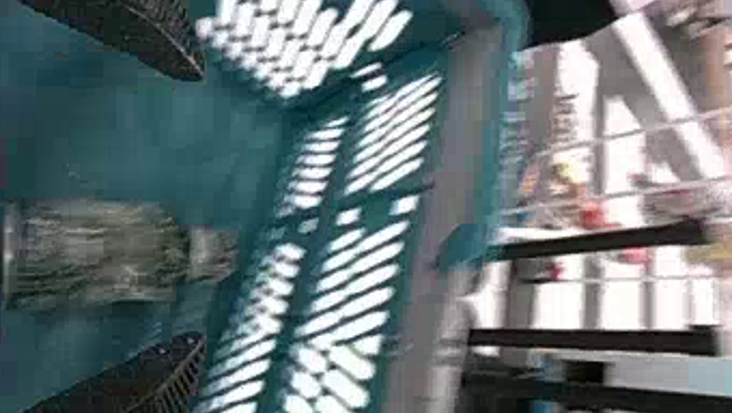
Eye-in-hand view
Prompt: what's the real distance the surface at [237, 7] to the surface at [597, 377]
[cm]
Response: 186.6cm

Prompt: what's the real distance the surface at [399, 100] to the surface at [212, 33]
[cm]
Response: 16.0cm

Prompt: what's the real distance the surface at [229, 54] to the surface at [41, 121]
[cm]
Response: 14.3cm

